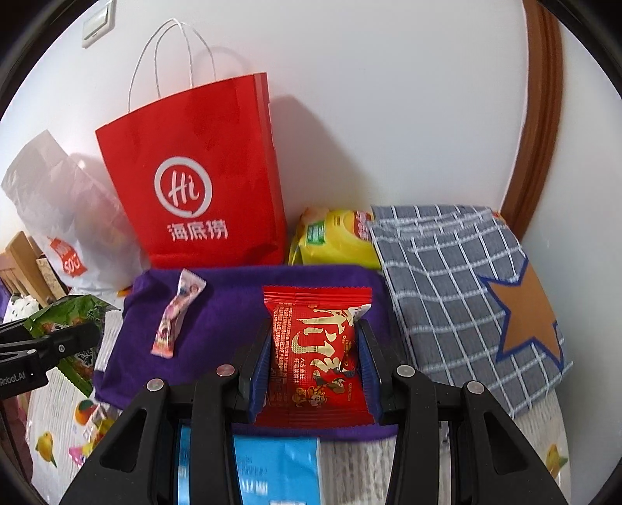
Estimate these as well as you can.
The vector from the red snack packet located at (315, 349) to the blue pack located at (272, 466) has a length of twelve centimetres.
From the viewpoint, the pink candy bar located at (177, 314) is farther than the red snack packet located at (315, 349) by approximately seventeen centimetres.
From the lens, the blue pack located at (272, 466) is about thirteen centimetres away.
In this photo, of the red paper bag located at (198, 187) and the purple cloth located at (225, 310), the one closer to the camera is the red paper bag.
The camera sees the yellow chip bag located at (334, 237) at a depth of thirty-four centimetres.
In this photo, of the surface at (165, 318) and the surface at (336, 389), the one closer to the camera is the surface at (336, 389).
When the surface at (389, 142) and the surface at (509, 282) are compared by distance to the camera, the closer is the surface at (509, 282).
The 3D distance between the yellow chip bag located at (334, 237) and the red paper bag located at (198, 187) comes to twenty centimetres.
